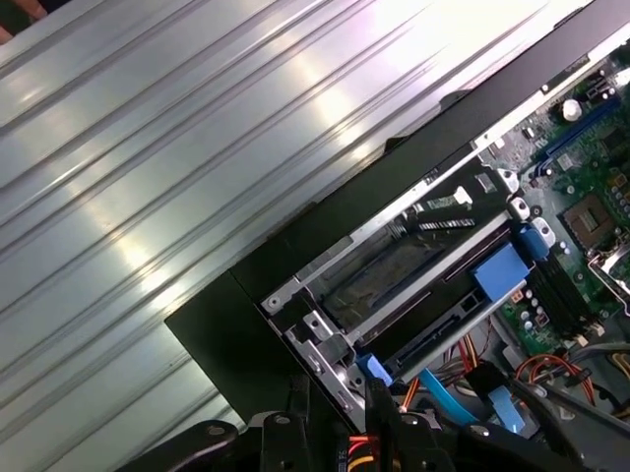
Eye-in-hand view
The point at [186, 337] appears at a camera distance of 16 cm.
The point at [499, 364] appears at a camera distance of 36 cm.
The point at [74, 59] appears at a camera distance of 32 cm.
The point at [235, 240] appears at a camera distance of 34 cm.
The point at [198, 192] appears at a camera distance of 33 cm.
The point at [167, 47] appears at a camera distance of 33 cm.
